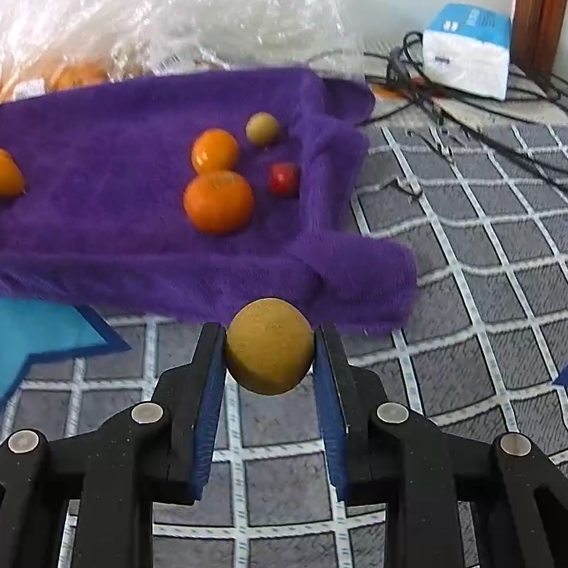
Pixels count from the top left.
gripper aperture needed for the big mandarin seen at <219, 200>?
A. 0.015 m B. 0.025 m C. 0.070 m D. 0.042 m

D

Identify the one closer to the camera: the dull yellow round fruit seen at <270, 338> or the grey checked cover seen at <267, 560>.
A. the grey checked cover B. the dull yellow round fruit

B

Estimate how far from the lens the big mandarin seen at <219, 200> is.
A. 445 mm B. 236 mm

B

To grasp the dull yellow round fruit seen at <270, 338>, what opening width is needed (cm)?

2.3 cm

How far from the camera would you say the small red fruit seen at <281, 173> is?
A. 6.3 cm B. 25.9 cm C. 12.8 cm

B

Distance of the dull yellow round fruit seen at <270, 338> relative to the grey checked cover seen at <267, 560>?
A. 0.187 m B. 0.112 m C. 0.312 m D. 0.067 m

B

